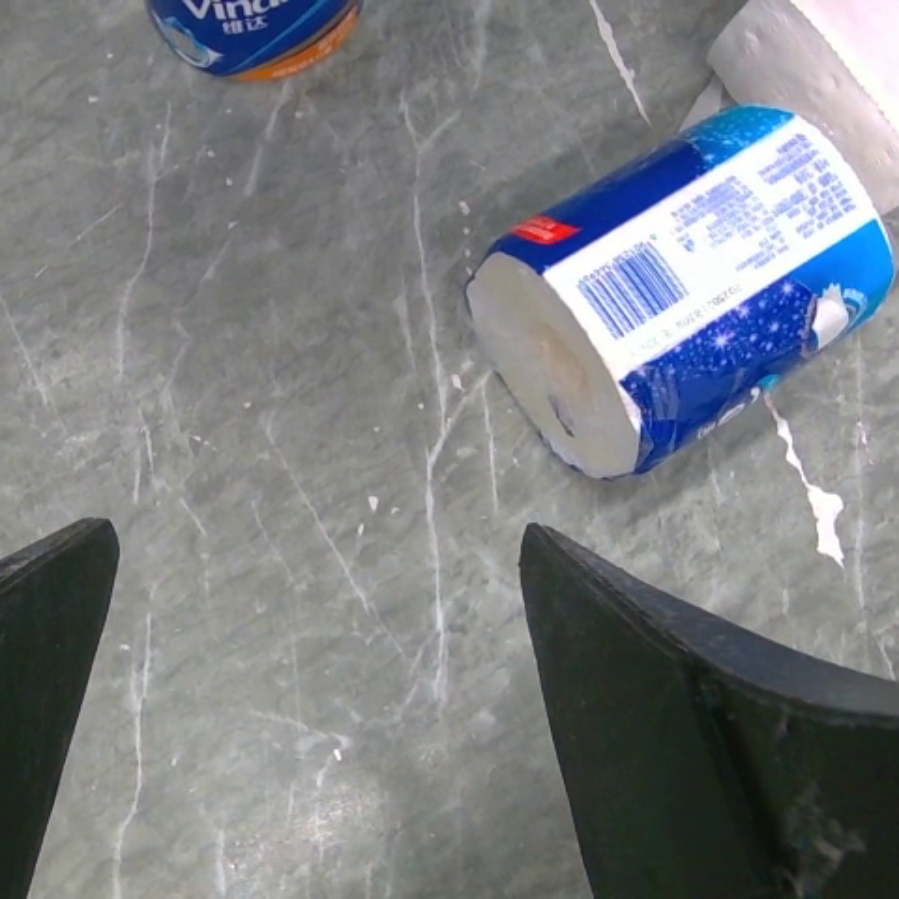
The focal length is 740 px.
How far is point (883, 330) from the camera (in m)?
0.35
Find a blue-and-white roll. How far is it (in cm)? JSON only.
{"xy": [639, 309], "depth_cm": 23.6}
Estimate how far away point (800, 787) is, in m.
0.06
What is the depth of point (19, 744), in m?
0.11
